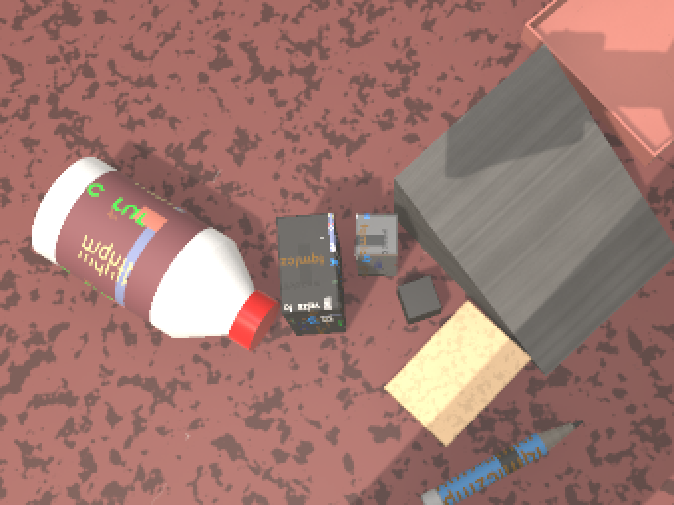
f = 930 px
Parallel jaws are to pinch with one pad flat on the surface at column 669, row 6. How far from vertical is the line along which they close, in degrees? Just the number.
0
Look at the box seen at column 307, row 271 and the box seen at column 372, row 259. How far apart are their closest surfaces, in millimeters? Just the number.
9
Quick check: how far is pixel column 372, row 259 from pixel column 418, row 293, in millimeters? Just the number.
36
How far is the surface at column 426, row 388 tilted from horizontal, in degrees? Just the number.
0
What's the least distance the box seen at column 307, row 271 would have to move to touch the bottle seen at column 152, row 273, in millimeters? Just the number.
5
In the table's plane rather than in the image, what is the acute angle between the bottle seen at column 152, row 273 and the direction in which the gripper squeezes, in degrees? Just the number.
30
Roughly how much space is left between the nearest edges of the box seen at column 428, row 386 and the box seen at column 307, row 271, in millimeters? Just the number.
37
